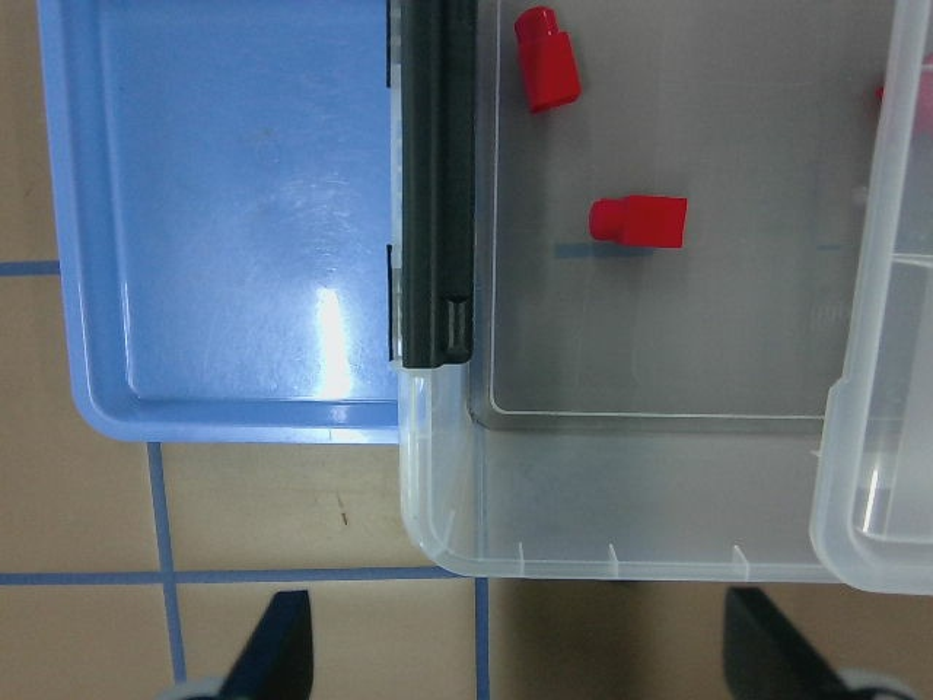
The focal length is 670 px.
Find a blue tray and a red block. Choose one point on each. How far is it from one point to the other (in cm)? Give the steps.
Blue tray: at (219, 127), depth ≈ 45.6 cm
Red block: at (639, 222), depth ≈ 42.5 cm
Offset across the image ≈ 28.5 cm
Depth offset = 45.6 - 42.5 = 3.1 cm
Total distance = sqrt(offset across the image^2 + depth offset^2) = sqrt(28.5^2 + 3.1^2) = 28.7 cm
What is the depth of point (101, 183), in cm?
45.8
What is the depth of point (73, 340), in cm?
45.9
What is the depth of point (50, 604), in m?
0.523
